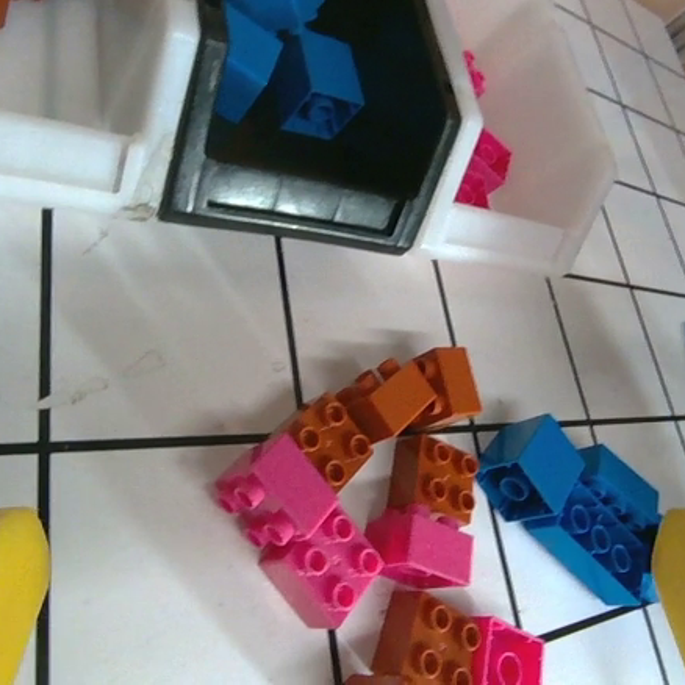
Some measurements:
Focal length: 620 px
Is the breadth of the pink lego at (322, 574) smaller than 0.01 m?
No.
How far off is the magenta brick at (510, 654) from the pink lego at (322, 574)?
About 0.091 m.
